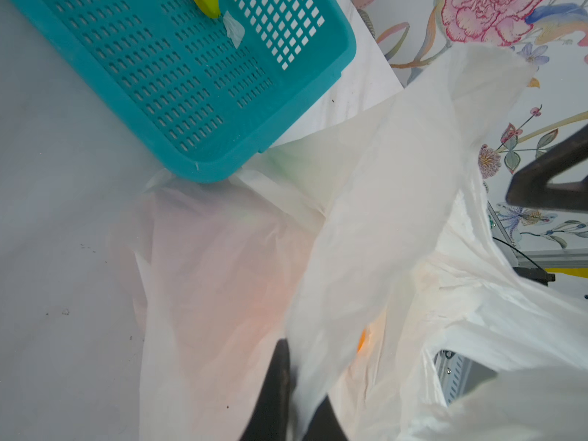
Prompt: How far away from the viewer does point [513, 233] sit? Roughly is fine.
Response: The camera sees point [513, 233] at a depth of 69 cm.

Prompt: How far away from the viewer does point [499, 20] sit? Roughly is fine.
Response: The camera sees point [499, 20] at a depth of 43 cm.

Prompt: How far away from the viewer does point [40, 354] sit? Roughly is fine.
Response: The camera sees point [40, 354] at a depth of 19 cm.

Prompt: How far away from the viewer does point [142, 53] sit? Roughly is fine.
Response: The camera sees point [142, 53] at a depth of 25 cm.

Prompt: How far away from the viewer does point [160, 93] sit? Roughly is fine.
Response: The camera sees point [160, 93] at a depth of 26 cm.

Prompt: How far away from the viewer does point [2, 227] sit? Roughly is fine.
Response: The camera sees point [2, 227] at a depth of 18 cm.

